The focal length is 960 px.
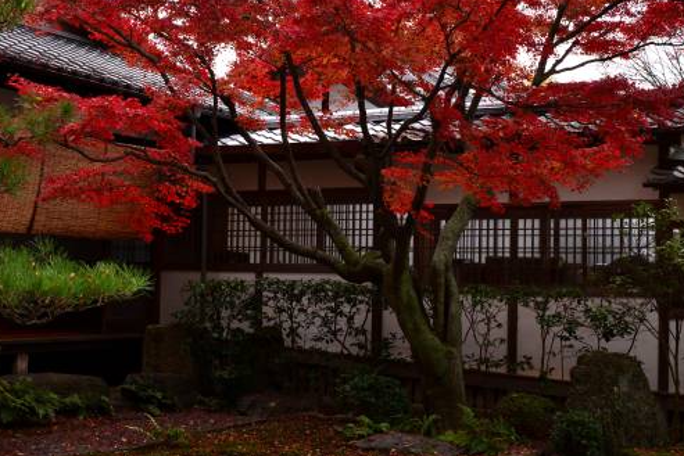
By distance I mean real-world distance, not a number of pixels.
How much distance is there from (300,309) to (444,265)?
10.9 ft

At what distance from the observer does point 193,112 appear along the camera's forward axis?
404 inches

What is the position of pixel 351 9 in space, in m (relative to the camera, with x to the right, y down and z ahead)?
(0.08, -1.79, 7.79)

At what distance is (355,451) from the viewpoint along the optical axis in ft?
32.3

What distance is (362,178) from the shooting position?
986 cm

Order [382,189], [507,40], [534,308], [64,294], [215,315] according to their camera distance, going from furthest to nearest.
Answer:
[215,315] → [534,308] → [382,189] → [507,40] → [64,294]

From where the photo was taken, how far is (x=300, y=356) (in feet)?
43.3

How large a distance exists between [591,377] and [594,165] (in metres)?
2.31

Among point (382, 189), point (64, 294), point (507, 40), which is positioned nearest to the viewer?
point (64, 294)

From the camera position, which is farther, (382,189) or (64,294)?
(382,189)

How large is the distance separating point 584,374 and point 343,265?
2817 mm

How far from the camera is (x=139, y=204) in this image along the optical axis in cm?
1261

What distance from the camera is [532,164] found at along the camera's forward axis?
350 inches

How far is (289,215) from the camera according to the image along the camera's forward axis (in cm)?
1396

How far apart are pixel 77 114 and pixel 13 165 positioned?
54 cm

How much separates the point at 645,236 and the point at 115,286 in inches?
263

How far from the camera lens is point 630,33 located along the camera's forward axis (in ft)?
29.0

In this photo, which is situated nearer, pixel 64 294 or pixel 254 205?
pixel 64 294

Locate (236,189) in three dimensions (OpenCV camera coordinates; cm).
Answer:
(-159, -59, 1457)

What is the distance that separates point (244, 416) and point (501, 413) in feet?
11.1

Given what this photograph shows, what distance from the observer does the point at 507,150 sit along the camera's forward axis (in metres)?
8.99

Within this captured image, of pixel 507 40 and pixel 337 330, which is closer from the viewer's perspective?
pixel 507 40

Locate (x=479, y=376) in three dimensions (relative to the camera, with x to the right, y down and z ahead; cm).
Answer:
(171, 184, 1191)
